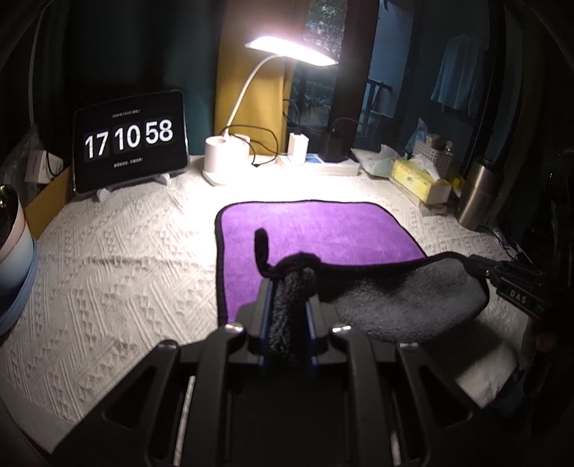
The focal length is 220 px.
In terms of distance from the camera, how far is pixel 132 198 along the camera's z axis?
1.030 ft

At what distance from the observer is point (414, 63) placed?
1431 mm

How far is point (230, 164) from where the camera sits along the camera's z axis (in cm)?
40.2

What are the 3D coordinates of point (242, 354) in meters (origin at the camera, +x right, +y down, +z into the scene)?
(-0.015, 0.044, 0.070)

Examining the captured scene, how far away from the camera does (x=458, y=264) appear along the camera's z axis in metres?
0.183

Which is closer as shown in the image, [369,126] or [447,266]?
[447,266]

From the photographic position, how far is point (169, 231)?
27.1 cm

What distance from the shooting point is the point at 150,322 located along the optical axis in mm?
170

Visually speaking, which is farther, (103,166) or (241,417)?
(103,166)

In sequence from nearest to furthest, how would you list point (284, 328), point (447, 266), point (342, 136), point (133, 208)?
1. point (284, 328)
2. point (447, 266)
3. point (133, 208)
4. point (342, 136)

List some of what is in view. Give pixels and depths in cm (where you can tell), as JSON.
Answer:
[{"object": "tabletop", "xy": [107, 259], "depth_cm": 20.7}, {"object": "pale blue-rimmed tub", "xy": [14, 259]}, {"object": "white gooseneck desk lamp", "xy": [291, 50], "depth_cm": 21.9}]

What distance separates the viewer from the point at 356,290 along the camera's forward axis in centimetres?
15.0

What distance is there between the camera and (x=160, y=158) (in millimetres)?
360

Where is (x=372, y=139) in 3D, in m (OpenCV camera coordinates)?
(0.963, -1.014, 2.139)

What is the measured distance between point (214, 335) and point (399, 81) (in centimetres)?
258.5

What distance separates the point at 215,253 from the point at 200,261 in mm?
22

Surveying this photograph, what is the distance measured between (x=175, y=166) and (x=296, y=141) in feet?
0.805

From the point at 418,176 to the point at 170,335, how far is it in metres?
0.496
